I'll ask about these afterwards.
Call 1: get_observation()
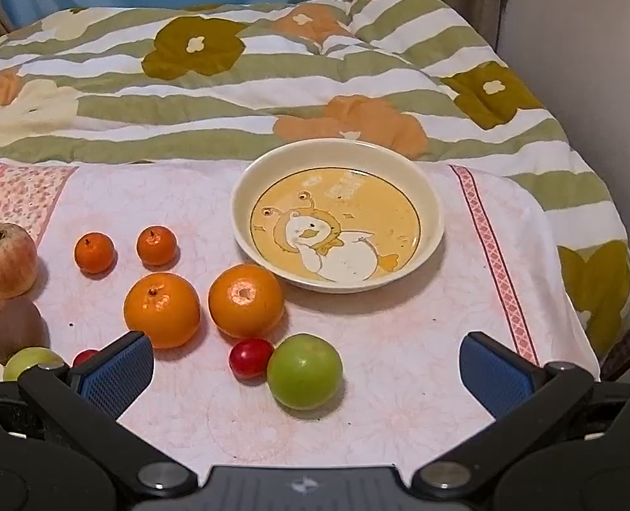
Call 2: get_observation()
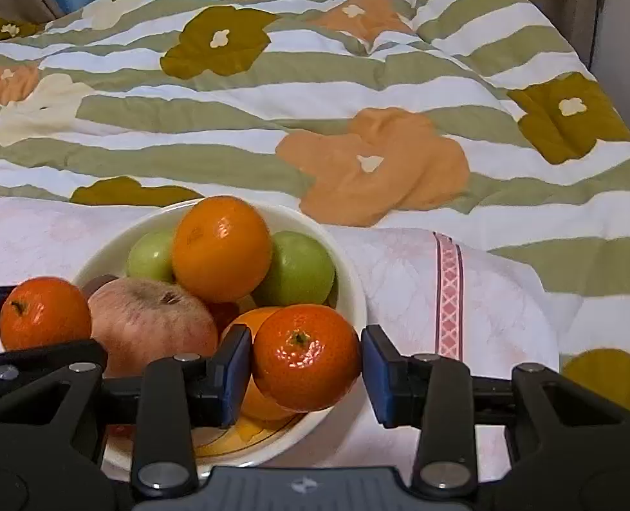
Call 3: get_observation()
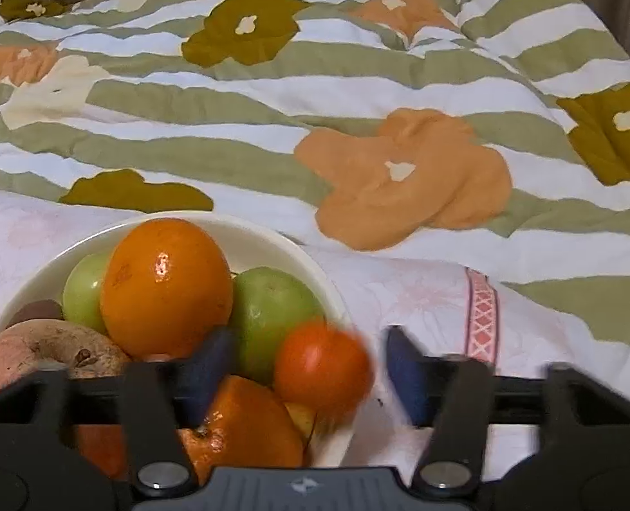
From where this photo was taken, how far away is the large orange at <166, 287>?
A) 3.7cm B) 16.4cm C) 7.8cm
B)
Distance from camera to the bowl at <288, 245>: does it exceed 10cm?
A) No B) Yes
B)
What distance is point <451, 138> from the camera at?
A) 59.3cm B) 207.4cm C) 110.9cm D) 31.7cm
A)
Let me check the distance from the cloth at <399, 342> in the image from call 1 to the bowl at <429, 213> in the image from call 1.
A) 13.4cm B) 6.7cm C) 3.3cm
A)
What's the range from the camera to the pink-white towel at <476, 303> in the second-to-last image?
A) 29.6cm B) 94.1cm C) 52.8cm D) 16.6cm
A)
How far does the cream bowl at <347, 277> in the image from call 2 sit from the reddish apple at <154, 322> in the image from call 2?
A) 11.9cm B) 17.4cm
A)
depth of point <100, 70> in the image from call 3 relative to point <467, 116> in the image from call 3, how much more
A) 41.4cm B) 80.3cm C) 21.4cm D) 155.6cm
C)
